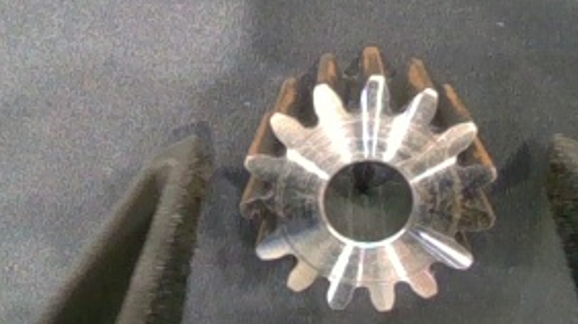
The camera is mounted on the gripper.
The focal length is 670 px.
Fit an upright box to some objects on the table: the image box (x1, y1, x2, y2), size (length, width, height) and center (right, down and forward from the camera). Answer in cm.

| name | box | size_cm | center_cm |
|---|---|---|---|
| metal gear | [242, 47, 496, 312] | [3.9, 3.9, 2.9] | [1.4, 0.1, 12.0] |

